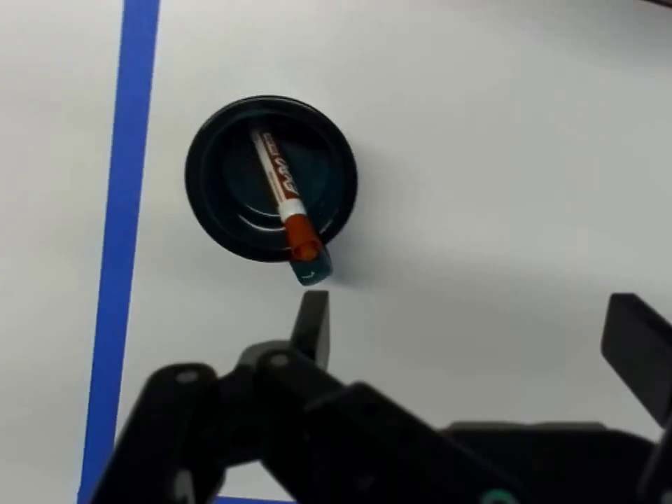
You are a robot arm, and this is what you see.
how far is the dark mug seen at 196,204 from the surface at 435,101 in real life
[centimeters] 20.0 centimeters.
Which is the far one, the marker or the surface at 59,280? The surface at 59,280.
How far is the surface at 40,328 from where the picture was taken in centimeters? 42.6 centimeters.
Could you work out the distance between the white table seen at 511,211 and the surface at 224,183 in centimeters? 23.4 centimeters.
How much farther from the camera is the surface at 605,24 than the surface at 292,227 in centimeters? 6.8 centimeters.
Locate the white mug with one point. I can't see the white mug here.
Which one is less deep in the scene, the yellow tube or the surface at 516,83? I can't find the yellow tube in this picture.
